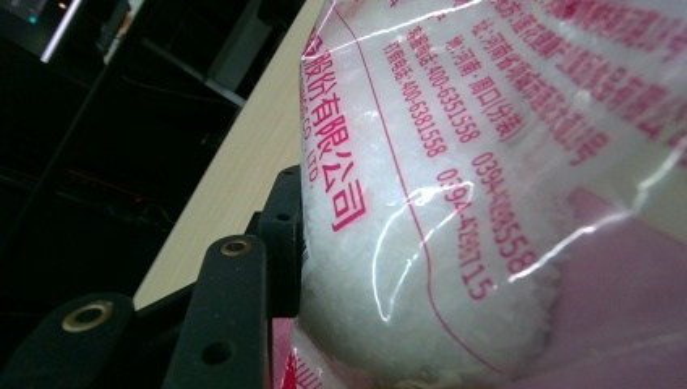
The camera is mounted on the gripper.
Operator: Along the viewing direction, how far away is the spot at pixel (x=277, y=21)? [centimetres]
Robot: 112.1 centimetres
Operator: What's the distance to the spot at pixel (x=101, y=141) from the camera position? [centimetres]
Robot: 138.6 centimetres
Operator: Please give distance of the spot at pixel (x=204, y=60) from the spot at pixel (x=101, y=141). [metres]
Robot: 0.530 metres
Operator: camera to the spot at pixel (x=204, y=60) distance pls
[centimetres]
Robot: 149.0 centimetres
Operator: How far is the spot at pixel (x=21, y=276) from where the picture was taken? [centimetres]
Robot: 108.9 centimetres
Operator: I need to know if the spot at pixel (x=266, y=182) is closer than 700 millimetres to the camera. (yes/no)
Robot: yes
